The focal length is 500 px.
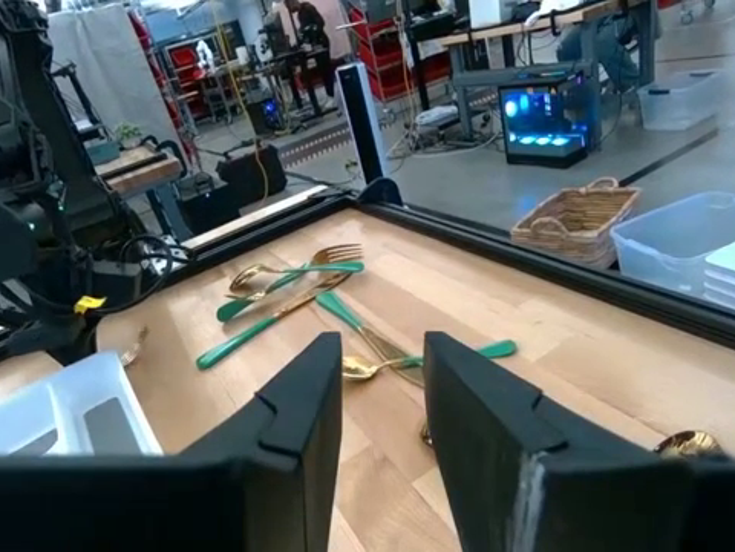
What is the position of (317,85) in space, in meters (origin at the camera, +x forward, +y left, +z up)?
(5.271, 0.533, 2.014)

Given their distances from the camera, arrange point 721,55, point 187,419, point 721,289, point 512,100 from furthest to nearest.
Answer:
point 721,55 → point 512,100 → point 721,289 → point 187,419

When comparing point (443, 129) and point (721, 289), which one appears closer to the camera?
point (721, 289)

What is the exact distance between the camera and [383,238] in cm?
71.0

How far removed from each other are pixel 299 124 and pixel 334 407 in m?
5.49

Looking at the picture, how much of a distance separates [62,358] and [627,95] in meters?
4.10

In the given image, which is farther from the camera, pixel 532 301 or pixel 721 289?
pixel 721 289

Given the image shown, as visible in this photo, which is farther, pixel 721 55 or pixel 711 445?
pixel 721 55

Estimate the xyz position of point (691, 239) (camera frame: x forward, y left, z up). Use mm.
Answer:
(1883, -1174, 131)

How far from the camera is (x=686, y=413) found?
330 millimetres

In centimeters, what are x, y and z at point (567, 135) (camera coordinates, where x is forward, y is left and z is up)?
(343.9, -133.5, 94.1)

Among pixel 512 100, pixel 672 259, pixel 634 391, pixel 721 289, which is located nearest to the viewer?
pixel 634 391

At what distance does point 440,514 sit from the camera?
30.6 centimetres

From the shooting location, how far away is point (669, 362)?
0.37m

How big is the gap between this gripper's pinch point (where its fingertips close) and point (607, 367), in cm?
32.7

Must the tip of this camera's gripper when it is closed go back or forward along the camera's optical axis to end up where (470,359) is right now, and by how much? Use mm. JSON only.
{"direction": "back", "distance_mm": 18}

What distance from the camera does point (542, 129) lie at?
3.53 metres

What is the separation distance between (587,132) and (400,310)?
10.995 feet

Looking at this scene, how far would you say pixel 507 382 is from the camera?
0.08 meters

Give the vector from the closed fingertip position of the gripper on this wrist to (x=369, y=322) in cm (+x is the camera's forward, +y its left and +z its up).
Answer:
(41.0, 0.3, -3.0)

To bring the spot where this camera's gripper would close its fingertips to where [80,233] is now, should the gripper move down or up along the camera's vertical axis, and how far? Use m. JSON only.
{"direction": "up", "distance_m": 0.075}

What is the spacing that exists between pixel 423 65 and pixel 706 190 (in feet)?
9.99

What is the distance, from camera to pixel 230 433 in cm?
6.3

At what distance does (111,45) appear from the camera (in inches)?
113.67

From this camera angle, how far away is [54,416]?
474 mm

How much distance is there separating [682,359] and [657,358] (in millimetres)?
15

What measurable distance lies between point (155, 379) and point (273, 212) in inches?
16.71
